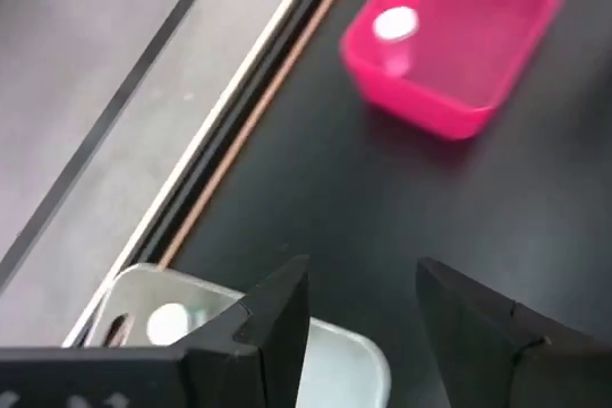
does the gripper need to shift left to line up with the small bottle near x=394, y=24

No

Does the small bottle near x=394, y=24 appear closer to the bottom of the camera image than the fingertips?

No

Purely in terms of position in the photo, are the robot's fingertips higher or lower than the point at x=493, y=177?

Lower

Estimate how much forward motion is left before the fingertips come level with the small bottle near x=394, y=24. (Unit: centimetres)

21.8 centimetres

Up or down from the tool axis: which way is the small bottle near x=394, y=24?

Up

